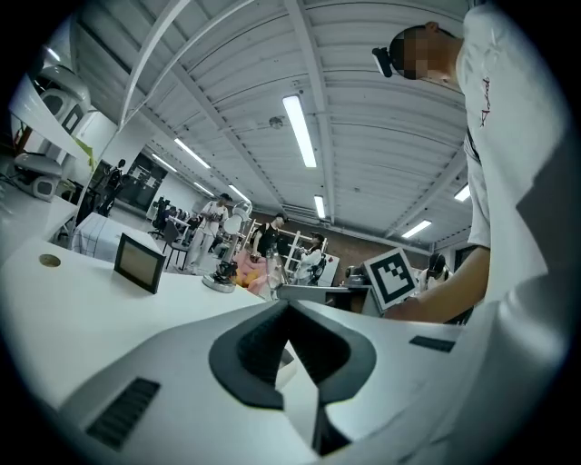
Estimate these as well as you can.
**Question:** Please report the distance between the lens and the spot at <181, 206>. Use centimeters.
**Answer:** 409.0cm

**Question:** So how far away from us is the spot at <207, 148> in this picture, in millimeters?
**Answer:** 3088mm

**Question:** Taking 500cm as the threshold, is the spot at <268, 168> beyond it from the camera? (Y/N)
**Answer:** N

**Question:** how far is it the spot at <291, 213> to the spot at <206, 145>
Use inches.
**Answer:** 133.0in

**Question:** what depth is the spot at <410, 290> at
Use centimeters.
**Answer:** 13.4cm

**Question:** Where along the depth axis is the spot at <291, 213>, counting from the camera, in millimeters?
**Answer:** 4833mm

